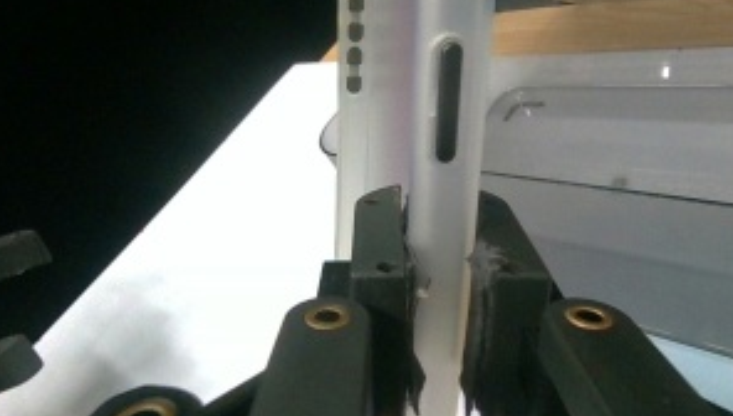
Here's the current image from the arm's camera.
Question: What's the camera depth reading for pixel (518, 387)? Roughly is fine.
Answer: I'd say 0.08 m.

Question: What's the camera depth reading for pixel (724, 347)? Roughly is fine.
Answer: I'd say 0.21 m.

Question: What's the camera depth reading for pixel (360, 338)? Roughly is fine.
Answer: I'd say 0.07 m.

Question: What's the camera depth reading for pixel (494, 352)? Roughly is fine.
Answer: I'd say 0.08 m.

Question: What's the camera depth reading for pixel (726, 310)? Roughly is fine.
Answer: I'd say 0.19 m.

